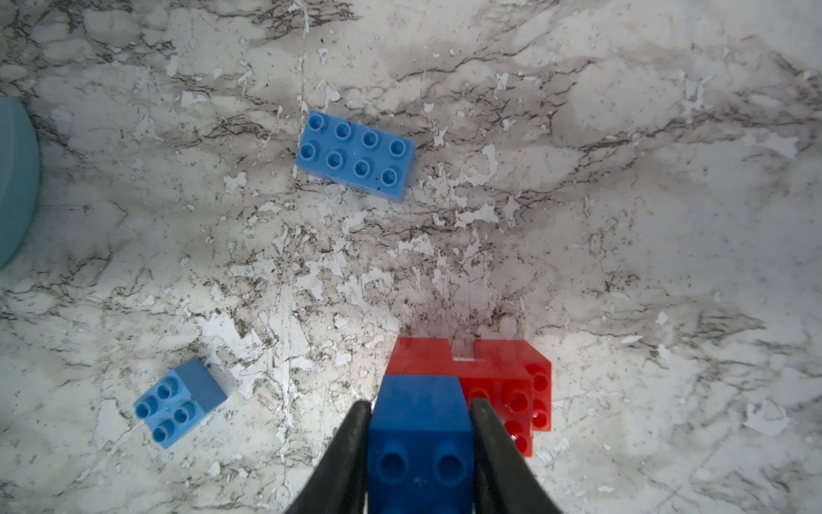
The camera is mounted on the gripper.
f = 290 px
**If the photo were cut along a vertical line running between the small blue square brick at x=179, y=403 and the blue oblong brick at x=356, y=155, which piece would hold the small blue square brick at x=179, y=403, the right or left one?**
Left.

**Suppose two grippers wait at opposite side edges of the image. Which one, left or right, has the shorter reach to the small blue square brick at x=179, y=403?**
Left.

**Scanning the photo from top to bottom, which of the dark blue square brick at x=421, y=427 or the blue oblong brick at x=356, y=155 would you reach last?**
The dark blue square brick.

**Which of the dark blue square brick at x=421, y=427 or the blue oblong brick at x=356, y=155 survives longer if the picture is cropped downward from its top?**
The dark blue square brick.

